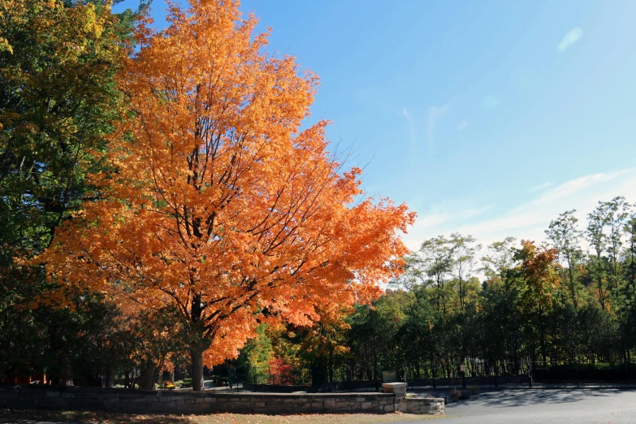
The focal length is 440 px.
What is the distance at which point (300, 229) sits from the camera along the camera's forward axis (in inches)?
381

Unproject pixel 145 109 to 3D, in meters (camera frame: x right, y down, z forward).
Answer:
(-3.82, -2.28, 9.83)

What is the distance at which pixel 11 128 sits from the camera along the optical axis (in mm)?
14000

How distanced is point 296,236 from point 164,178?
312 centimetres

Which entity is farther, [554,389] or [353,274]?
[554,389]

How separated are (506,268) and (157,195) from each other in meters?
32.7

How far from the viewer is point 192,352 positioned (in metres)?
11.5

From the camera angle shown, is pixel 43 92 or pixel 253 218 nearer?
pixel 253 218

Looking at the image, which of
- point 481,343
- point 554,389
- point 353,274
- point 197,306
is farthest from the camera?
point 481,343

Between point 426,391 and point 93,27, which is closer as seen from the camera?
point 93,27

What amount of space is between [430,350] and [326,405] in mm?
20210

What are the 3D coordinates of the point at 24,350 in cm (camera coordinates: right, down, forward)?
(-700, 331, 1057)

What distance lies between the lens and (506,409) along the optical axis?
56.3 feet

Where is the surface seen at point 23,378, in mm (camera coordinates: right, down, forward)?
(-9311, 5260, 14023)

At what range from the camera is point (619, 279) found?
125 feet

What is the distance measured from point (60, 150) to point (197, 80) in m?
6.88

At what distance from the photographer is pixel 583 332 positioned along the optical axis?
30703 mm

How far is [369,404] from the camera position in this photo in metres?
13.7

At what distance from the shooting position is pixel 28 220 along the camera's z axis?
43.3 ft

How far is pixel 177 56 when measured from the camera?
9719 mm

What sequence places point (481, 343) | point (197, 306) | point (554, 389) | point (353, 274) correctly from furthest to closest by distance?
point (481, 343), point (554, 389), point (197, 306), point (353, 274)

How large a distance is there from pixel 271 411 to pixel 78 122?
11376 mm

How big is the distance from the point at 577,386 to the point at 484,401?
27.9 ft
